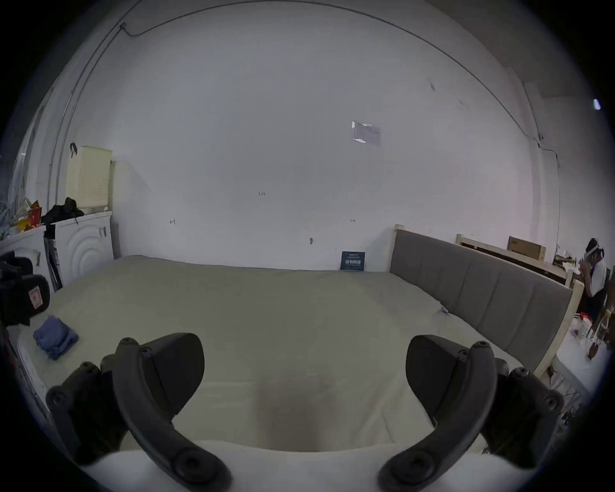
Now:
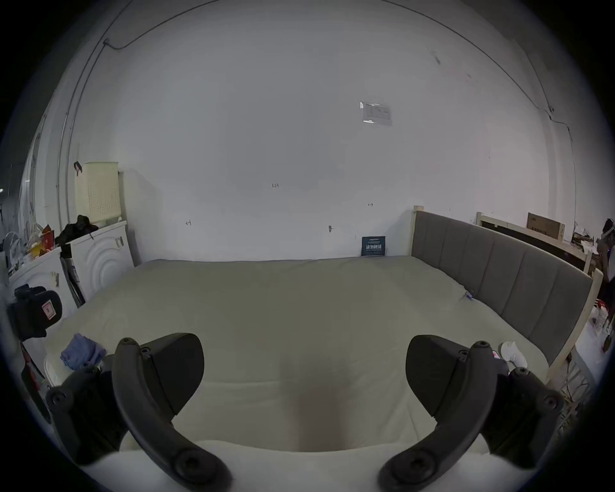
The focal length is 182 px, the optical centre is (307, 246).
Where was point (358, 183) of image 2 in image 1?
[342, 199]
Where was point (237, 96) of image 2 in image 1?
[236, 102]
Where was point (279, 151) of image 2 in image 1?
[269, 161]
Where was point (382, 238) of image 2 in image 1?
[362, 254]
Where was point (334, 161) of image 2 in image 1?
[321, 176]
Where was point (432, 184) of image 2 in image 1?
[414, 205]
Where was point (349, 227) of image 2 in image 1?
[330, 241]
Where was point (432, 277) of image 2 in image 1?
[409, 292]
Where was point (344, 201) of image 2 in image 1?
[327, 215]
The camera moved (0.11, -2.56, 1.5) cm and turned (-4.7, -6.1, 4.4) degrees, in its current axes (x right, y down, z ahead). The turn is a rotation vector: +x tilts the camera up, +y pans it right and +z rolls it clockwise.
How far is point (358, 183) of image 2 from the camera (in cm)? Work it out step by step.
Same point in image 1: (342, 199)
Lens distortion: small
Without the rotation = (342, 199) rotated by (4.7, 6.1, -4.4) degrees = (359, 178)
Shift in y = 178 - 183 = -5 px, too small to triangulate
Depth by eye ≈ 108.8 cm
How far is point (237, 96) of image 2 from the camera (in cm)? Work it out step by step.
Same point in image 1: (236, 102)
Lens distortion: too large to triangulate
Depth by eye ≈ 85.6 cm
